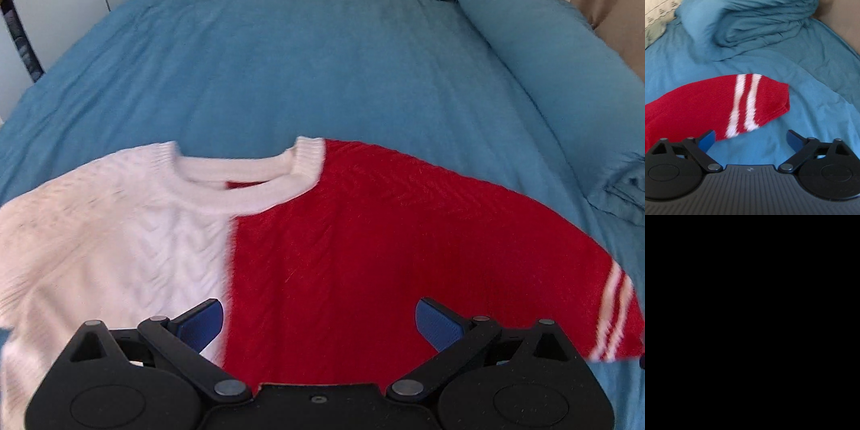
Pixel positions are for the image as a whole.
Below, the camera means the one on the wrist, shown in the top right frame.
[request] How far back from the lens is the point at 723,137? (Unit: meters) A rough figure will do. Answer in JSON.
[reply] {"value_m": 0.20}
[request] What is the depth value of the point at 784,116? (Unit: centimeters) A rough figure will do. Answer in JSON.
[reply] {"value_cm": 22}
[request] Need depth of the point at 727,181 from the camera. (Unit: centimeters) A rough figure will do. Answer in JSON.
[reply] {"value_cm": 5}
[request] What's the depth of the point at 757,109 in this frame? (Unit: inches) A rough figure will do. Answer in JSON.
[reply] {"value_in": 8}
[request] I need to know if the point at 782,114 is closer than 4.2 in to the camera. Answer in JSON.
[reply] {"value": false}
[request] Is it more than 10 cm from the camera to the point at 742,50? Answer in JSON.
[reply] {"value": true}
